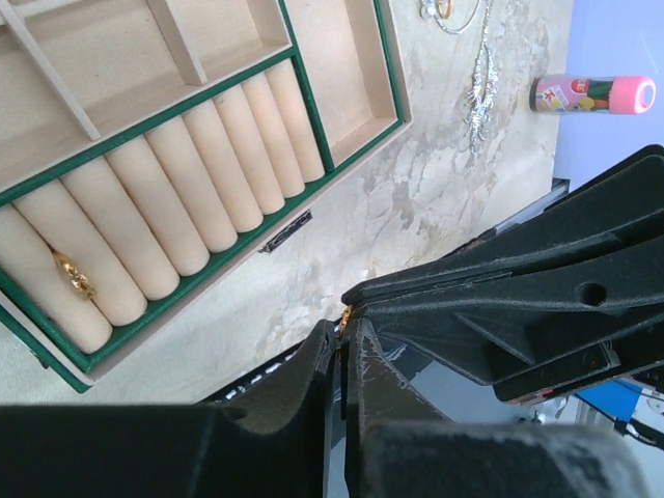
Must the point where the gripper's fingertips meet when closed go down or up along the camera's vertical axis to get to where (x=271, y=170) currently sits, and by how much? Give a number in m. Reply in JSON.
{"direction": "up", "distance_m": 0.064}

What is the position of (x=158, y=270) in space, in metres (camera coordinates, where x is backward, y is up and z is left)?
(-0.189, -0.009, 0.071)

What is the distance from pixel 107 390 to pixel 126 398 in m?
0.014

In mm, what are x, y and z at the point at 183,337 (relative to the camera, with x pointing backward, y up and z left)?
(-269, -52, 87)

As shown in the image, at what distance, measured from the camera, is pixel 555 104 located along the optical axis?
52.9 cm

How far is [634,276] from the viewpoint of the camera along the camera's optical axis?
0.134 metres

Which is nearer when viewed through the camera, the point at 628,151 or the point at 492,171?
the point at 492,171

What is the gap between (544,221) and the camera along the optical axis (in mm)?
153

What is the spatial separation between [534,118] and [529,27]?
11.8 centimetres

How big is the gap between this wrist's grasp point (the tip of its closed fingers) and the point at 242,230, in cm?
9.0

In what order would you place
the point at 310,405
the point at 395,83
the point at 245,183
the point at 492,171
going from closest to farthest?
the point at 310,405 < the point at 245,183 < the point at 395,83 < the point at 492,171

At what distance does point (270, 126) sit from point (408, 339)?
119mm

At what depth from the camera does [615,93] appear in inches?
18.89

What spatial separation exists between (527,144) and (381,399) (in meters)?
0.579

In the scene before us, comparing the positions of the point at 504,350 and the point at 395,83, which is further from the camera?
the point at 395,83

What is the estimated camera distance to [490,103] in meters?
0.474

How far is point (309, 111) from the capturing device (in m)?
0.226

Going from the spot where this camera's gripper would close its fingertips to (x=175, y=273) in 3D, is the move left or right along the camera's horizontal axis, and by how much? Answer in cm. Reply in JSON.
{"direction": "left", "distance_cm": 7.2}

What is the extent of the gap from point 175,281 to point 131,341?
1.16 inches

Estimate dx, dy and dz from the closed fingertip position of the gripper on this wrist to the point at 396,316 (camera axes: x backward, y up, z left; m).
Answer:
(-0.003, 0.003, -0.017)

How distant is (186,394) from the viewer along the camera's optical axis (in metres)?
0.280

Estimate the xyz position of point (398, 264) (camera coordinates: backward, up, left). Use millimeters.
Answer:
(-417, -14, -64)

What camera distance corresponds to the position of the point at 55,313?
0.164 m

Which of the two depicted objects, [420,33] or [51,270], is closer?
[51,270]

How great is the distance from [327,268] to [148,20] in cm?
20.9

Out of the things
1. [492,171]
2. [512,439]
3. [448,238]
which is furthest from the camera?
[492,171]

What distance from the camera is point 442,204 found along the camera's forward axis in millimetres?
450
